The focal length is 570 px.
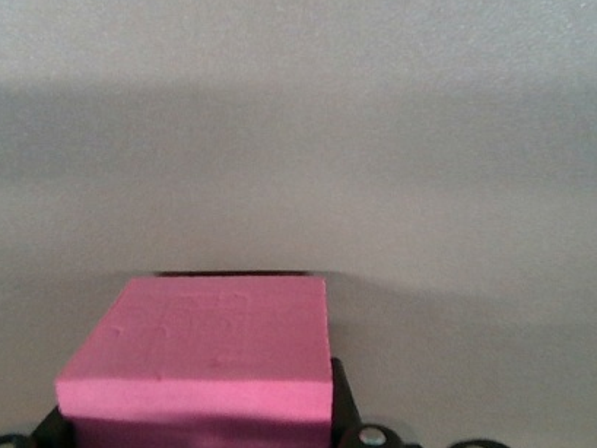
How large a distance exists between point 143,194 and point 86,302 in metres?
0.044

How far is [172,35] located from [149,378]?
0.099 meters

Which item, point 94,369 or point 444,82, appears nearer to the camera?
point 94,369

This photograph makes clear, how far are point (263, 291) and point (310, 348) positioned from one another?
0.112ft

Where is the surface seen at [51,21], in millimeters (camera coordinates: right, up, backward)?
(-74, 61, -160)

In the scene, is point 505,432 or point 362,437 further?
point 505,432

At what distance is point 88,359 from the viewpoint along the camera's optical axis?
122mm

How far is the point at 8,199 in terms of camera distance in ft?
0.582

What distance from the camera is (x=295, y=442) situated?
11.8cm

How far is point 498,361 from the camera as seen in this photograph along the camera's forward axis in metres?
0.192

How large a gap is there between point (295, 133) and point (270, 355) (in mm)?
72

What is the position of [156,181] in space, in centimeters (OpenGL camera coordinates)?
(-4.5, 1.3, -17.5)

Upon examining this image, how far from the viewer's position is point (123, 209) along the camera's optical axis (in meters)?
0.178

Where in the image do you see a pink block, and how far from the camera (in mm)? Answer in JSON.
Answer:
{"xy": [199, 372], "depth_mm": 116}

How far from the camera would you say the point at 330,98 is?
0.547 ft

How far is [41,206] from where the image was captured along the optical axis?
0.584 ft

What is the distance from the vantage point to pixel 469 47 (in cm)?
16.2
